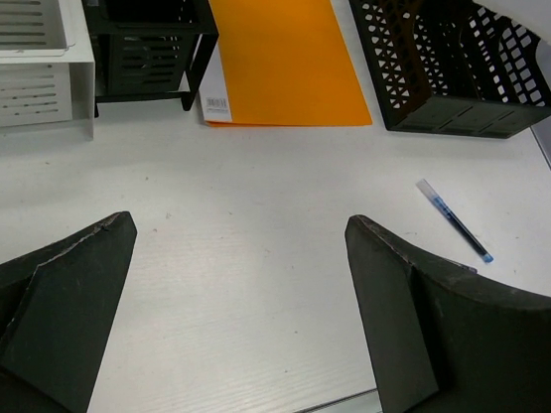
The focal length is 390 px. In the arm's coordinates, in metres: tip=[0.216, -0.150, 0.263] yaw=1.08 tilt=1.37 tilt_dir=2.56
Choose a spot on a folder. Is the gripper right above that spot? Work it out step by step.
Folder: at (281, 56)
Spot straight below the gripper: (144, 309)
Offset right in the image ≈ 0.136 m
Offset up in the image ≈ 0.335 m
Image right, in the arm's axes = (cos(yaw), sin(yaw)) = (cos(1.08), sin(1.08)) = (0.471, 0.882)
Image up, in the arm's axes = (-sin(yaw), cos(yaw)) = (-0.882, 0.471)
Move = offset right · image right + offset up · image up = 0.136 · (0.471, 0.882) + 0.335 · (-0.882, 0.471) = (-0.231, 0.278) m
Target = tip + move = (0.216, -0.150) + (-0.231, 0.278) = (-0.015, 0.128) m
Length of the move = √((-0.231)² + 0.278²) = 0.361 m
Lined up (within 0.02 m)? 0.361 ≥ 0.02, so no
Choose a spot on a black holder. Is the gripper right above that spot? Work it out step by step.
Black holder: at (153, 30)
Spot straight below the gripper: (144, 309)
Offset right in the image ≈ -0.038 m (measured parallel to the ground, though from here the point appears right of the landing spot)
Offset up in the image ≈ 0.200 m
Image right, in the arm's axes = (cos(yaw), sin(yaw)) = (cos(1.08), sin(1.08)) = (0.471, 0.882)
Image up, in the arm's axes = (-sin(yaw), cos(yaw)) = (-0.882, 0.471)
Move = offset right · image right + offset up · image up = -0.038 · (0.471, 0.882) + 0.200 · (-0.882, 0.471) = (-0.194, 0.061) m
Target = tip + move = (0.216, -0.150) + (-0.194, 0.061) = (0.022, -0.089) m
Length of the move = √((-0.194)² + 0.061²) = 0.203 m
Lined up (within 0.02 m)? 0.203 ≥ 0.02, so no
